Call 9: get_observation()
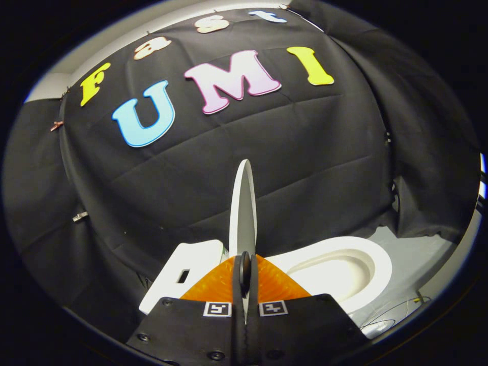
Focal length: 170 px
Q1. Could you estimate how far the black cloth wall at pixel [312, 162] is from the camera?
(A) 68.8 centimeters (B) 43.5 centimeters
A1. (A) 68.8 centimeters

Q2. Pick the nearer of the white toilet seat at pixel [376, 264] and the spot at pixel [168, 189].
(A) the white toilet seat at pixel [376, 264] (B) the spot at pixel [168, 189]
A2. (A) the white toilet seat at pixel [376, 264]

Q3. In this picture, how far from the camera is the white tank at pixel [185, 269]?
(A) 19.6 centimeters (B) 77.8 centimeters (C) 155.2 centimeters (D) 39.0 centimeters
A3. (D) 39.0 centimeters

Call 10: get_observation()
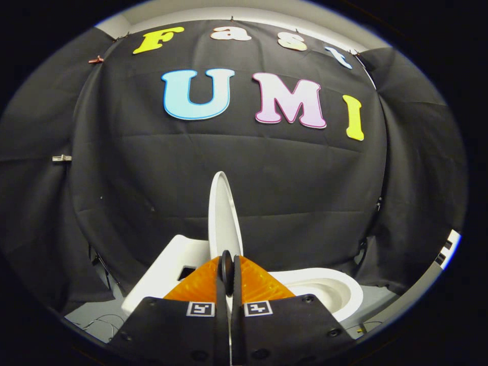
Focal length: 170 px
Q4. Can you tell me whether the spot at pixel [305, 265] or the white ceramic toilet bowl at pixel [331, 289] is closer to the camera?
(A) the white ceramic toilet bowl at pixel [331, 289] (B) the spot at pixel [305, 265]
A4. (A) the white ceramic toilet bowl at pixel [331, 289]

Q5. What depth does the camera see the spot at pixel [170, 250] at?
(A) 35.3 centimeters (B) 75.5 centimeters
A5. (A) 35.3 centimeters

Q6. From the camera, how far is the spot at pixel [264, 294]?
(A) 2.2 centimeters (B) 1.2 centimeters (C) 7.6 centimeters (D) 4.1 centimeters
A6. (C) 7.6 centimeters

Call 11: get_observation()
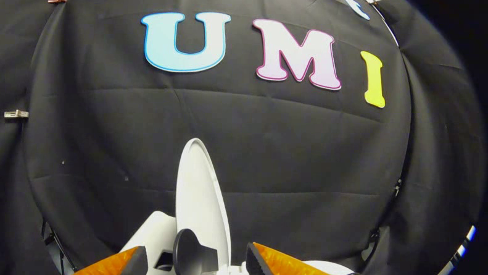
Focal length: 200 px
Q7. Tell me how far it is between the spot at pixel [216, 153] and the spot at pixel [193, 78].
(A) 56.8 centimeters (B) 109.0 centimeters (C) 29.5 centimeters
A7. (C) 29.5 centimeters

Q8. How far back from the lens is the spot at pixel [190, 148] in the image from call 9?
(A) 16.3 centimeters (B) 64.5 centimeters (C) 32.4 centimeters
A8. (B) 64.5 centimeters

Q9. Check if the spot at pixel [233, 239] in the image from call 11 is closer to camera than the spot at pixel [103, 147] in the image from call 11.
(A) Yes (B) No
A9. (B) No

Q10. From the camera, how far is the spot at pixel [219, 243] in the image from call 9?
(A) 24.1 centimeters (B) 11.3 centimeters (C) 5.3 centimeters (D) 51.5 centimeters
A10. (D) 51.5 centimeters

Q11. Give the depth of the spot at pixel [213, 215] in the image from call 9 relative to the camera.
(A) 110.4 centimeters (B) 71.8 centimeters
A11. (B) 71.8 centimeters

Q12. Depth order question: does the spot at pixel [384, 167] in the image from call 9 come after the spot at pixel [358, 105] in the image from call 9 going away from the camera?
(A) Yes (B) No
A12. (A) Yes

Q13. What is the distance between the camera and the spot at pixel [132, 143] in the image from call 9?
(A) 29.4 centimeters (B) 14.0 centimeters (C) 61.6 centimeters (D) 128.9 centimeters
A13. (C) 61.6 centimeters

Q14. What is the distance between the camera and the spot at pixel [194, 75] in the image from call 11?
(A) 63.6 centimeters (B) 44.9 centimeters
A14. (A) 63.6 centimeters

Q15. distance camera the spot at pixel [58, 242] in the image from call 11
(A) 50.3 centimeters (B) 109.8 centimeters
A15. (A) 50.3 centimeters

